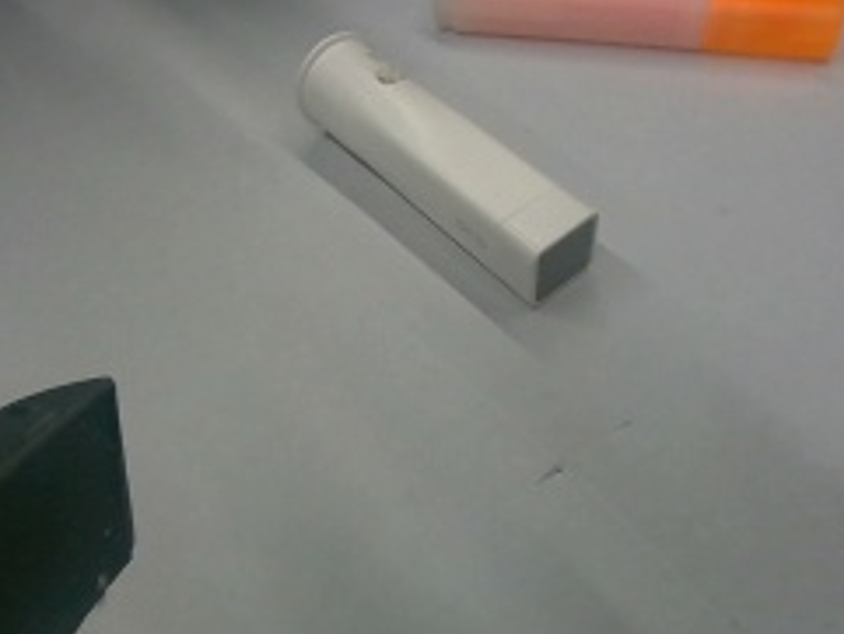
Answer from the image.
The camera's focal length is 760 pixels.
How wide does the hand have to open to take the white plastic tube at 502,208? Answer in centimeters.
Close to 2.2 cm.
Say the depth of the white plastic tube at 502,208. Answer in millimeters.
Depth: 166 mm.
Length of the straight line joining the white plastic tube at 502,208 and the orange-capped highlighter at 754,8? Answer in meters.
Roughly 0.104 m in a straight line.
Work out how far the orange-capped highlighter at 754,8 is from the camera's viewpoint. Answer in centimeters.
Its depth is about 20.6 cm.
